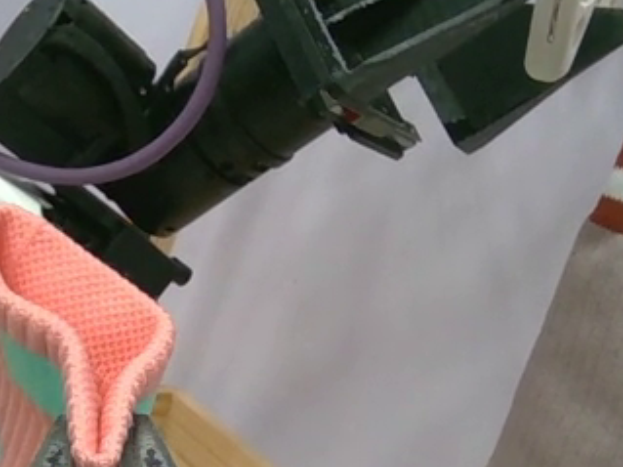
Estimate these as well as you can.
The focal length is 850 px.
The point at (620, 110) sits 0.680 m from the camera.
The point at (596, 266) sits 0.302 m from the camera.
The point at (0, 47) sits 0.346 m from the camera.
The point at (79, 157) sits 0.349 m from the camera.
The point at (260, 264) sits 0.781 m from the camera.
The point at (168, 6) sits 0.797 m from the camera.
